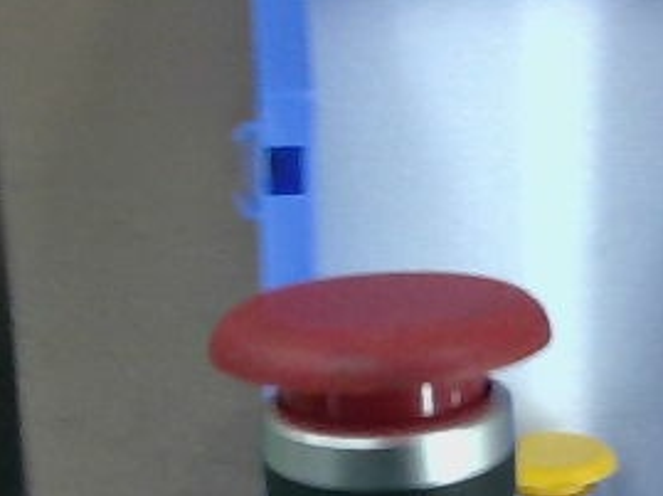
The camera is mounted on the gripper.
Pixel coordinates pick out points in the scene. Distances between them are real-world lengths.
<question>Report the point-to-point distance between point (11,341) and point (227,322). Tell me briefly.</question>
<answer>The 3D distance between point (11,341) and point (227,322) comes to 0.249 meters.</answer>
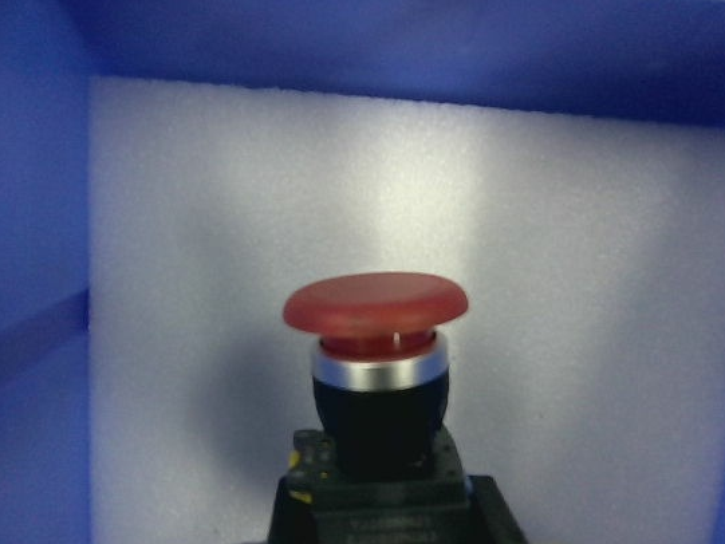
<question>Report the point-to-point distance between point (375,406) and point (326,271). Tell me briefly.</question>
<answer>The 3D distance between point (375,406) and point (326,271) comes to 0.043 meters.</answer>
